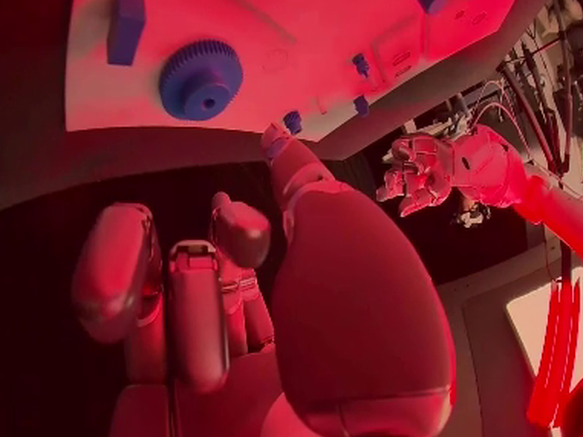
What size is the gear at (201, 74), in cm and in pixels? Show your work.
Real size: about 4.4 cm
Opposite edges: (201, 42), (201, 119)
Size in the image = 119 - 42 = 77 px
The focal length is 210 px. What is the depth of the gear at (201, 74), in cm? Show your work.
Distance = focal length * real size / size in the image = 210 * 4.4 / 77 = 12.0 cm
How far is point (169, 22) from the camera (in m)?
0.08
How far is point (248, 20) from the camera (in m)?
0.10
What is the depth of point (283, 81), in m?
0.18
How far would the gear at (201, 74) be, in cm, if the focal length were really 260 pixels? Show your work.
Distance = focal length * real size / size in the image = 260 * 4.4 / 77 = 14.9 cm
